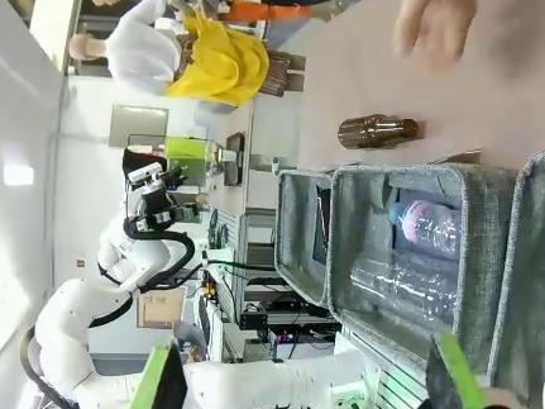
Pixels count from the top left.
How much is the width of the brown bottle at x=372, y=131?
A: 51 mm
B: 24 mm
A
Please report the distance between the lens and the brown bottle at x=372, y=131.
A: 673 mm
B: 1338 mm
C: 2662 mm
A
